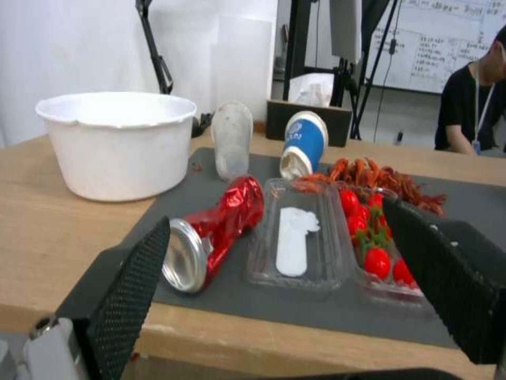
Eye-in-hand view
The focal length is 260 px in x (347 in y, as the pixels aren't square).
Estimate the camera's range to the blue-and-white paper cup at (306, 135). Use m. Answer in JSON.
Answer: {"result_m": 0.483}
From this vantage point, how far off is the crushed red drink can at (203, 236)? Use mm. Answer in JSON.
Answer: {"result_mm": 251}
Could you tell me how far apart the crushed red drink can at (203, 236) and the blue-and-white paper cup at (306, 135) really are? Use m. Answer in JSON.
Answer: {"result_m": 0.299}
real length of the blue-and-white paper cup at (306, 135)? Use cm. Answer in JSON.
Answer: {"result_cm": 12.5}
